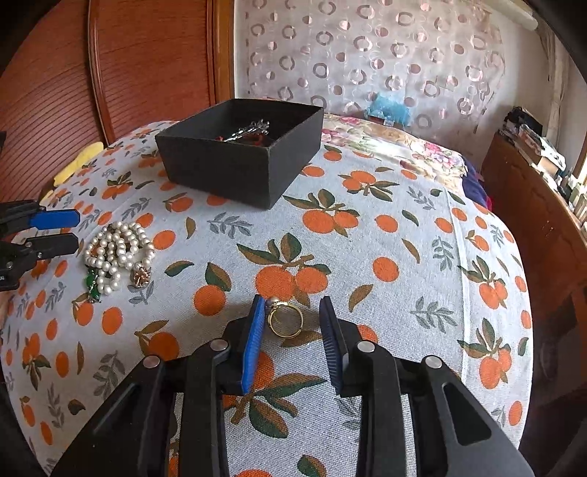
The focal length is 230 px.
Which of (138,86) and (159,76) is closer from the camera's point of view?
(138,86)

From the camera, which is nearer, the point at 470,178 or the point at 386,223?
the point at 386,223

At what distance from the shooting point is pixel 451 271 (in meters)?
0.149

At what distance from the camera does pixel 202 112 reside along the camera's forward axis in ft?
0.684

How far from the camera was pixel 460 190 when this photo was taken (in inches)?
30.69

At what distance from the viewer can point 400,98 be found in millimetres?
1433

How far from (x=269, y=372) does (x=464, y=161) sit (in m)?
1.408

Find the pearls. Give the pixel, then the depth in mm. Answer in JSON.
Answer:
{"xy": [117, 253], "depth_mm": 136}

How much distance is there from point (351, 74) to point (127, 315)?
6.842ft

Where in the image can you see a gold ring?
(285,321)

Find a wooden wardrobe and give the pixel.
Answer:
[128, 66]

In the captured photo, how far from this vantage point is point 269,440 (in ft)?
0.266

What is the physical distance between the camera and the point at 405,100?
4.670 feet

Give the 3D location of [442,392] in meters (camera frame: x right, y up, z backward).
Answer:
(0.048, -0.047, -0.049)

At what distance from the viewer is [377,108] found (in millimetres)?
1540

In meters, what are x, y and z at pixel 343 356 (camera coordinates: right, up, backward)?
(0.019, -0.040, -0.075)

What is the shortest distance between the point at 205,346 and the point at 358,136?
1169mm

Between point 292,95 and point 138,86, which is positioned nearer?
point 138,86

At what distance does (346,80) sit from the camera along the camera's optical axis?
1493 mm
